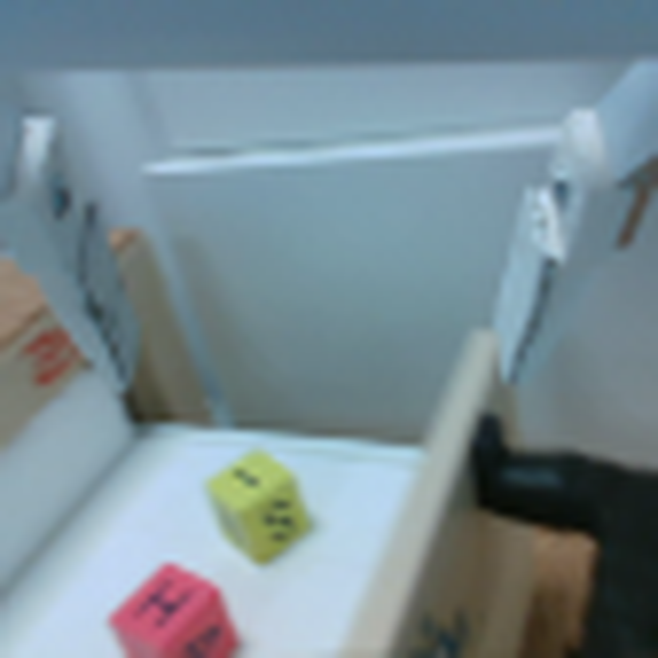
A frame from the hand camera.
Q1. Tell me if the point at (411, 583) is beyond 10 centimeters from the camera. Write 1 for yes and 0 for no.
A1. 1

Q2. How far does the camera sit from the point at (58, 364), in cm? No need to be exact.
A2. 47 centimeters.

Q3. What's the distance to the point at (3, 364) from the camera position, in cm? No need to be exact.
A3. 44 centimeters.

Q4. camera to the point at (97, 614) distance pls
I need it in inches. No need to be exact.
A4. 16 inches.

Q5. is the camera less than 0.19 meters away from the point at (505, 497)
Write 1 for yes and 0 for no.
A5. 0

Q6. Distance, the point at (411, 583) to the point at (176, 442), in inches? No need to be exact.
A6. 11 inches.

